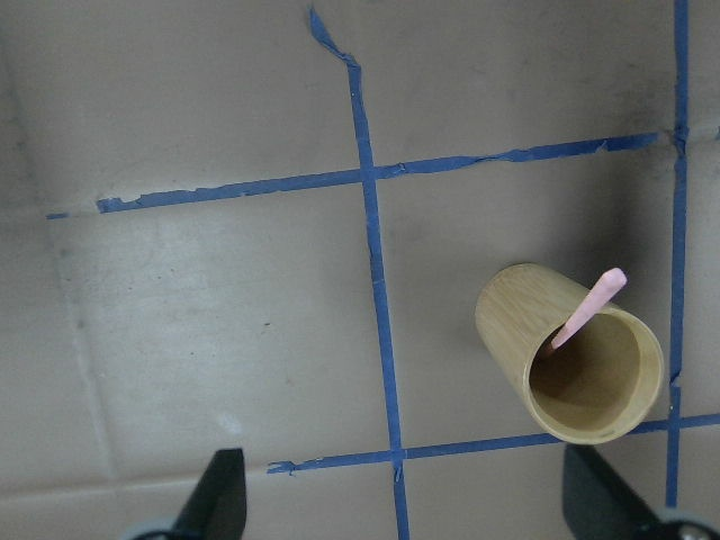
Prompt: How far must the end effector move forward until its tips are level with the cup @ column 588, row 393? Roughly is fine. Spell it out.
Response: eighteen centimetres

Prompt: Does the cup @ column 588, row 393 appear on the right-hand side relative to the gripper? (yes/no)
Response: yes

